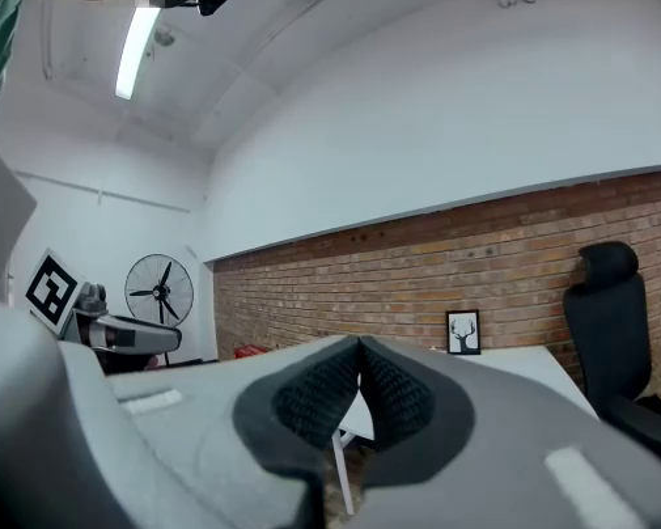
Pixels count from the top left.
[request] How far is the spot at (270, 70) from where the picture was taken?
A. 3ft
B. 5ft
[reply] B
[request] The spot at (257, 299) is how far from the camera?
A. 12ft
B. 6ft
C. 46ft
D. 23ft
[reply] B
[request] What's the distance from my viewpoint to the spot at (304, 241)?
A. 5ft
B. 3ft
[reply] A
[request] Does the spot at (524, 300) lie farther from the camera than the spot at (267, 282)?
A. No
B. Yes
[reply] A
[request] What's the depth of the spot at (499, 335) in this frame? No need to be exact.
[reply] 2ft
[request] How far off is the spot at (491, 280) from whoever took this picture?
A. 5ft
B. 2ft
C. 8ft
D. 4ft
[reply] B
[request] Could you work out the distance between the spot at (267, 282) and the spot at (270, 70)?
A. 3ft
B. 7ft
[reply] B
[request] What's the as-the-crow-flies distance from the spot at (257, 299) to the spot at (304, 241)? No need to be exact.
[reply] 3ft
